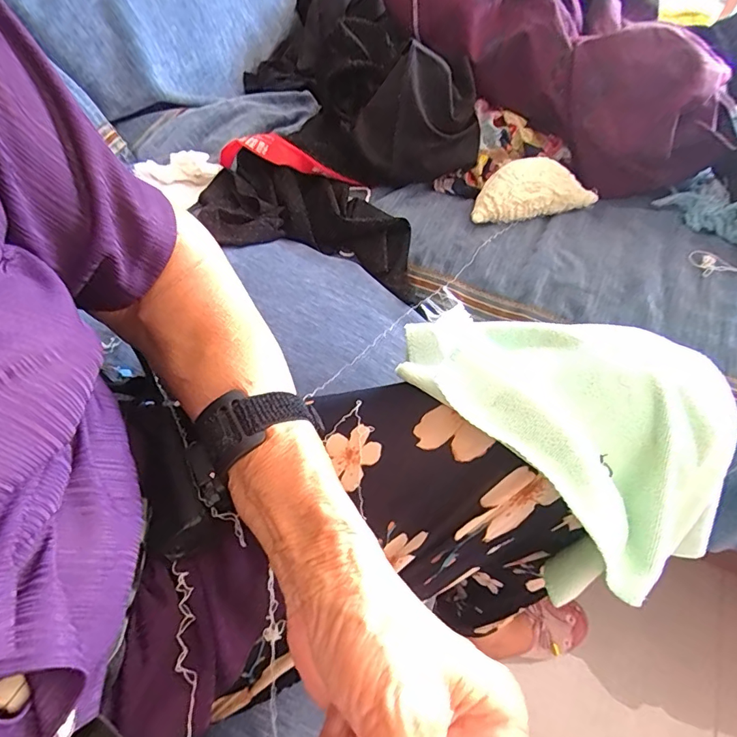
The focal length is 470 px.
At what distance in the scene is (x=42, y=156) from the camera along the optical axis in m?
0.200

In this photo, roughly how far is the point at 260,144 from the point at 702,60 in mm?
449

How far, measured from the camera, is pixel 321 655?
17.1cm

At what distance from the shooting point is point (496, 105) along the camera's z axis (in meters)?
0.570

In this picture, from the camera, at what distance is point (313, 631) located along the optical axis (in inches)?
7.09

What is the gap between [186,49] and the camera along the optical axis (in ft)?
1.946

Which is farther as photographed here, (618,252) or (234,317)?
(618,252)

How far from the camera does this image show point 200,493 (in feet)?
0.822

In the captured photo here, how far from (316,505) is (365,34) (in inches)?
21.13

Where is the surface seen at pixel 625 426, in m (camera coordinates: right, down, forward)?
(0.145, 0.033, 0.262)

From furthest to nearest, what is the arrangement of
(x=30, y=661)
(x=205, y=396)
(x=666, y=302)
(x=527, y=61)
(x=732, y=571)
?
(x=732, y=571)
(x=527, y=61)
(x=666, y=302)
(x=205, y=396)
(x=30, y=661)

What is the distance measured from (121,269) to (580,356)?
26.2 centimetres

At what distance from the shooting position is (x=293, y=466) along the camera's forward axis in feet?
0.733

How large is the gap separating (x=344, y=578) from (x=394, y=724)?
51 millimetres

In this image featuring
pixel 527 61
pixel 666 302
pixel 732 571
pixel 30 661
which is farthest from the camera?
pixel 732 571

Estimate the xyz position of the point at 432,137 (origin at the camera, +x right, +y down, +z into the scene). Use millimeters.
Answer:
(67, -239, 483)

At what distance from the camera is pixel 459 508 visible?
10.61 inches

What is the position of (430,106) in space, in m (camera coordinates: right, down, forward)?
(0.063, -0.269, 0.479)

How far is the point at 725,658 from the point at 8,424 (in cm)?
86.2

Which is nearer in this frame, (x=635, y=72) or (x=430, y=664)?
(x=430, y=664)

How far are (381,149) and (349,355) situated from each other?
237mm

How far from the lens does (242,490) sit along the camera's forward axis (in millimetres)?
236

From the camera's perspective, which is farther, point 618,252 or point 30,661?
point 618,252
